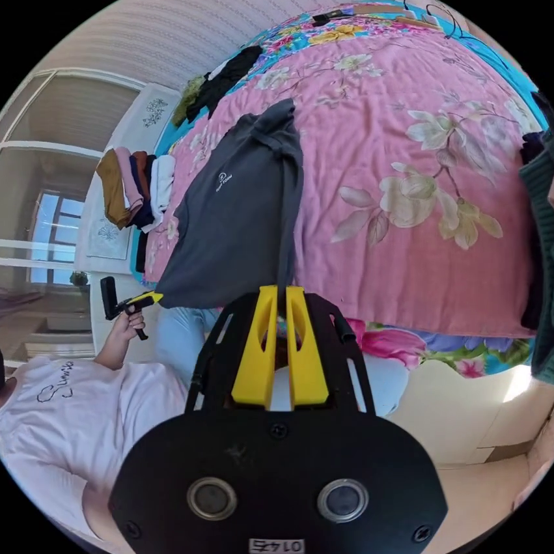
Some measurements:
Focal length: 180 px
Query: What's the distance from my viewpoint to pixel x=364, y=177? [cm] Answer in JSON.
Result: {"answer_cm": 19.1}
Query: In this picture, how far from the camera is pixel x=404, y=291? [cm] Answer in JSON.
Result: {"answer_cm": 16.3}
Query: What depth would a depth sensor at the camera report for pixel x=372, y=289? [cm] Answer in JSON.
Result: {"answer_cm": 18.6}
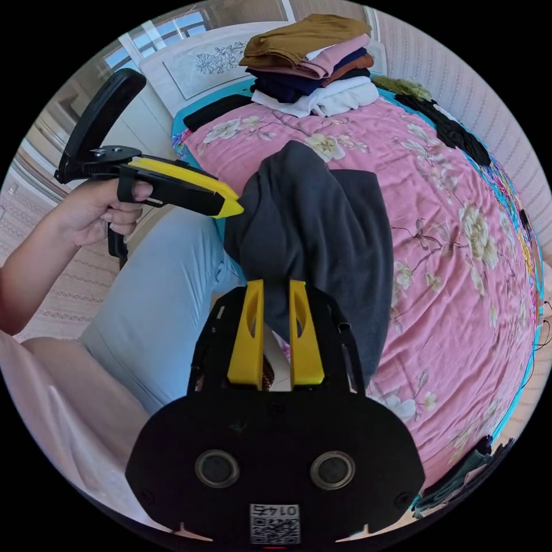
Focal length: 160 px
Query: What's the distance from my viewpoint to pixel x=247, y=139? [cm] Answer in JSON.
Result: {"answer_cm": 26.4}
Query: In this picture, how far from the camera is pixel x=221, y=274? [cm] Answer in JSON.
Result: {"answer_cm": 33.6}
Query: What depth would a depth sensor at the camera report for pixel x=306, y=359? [cm] Answer in JSON.
Result: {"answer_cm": 6.5}
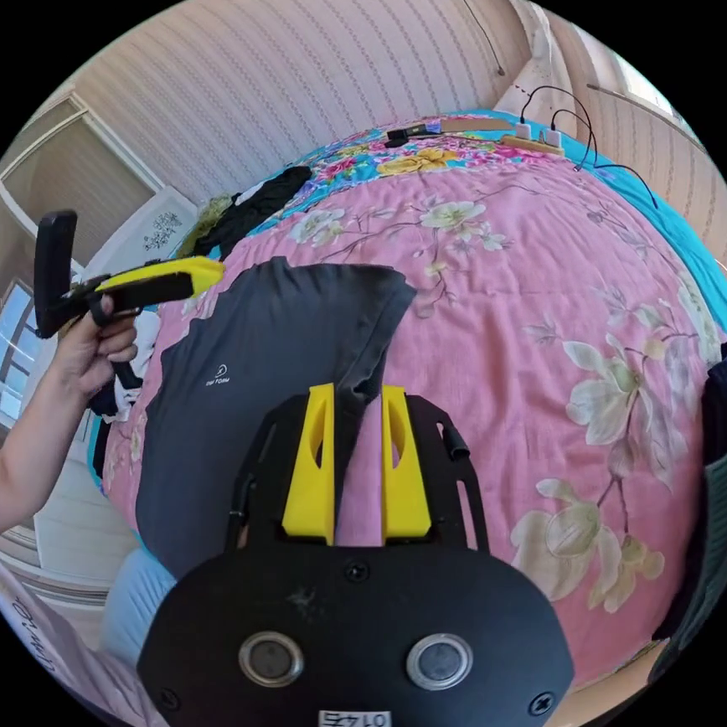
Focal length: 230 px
Query: What's the distance from my viewpoint to pixel x=162, y=388? [cm] Answer in JSON.
Result: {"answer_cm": 35.6}
Query: In this picture, how far from the camera is pixel x=172, y=448? [cm] Answer in JSON.
Result: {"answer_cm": 26.2}
Query: What depth would a depth sensor at the camera report for pixel x=471, y=318? [cm] Answer in JSON.
Result: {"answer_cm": 19.0}
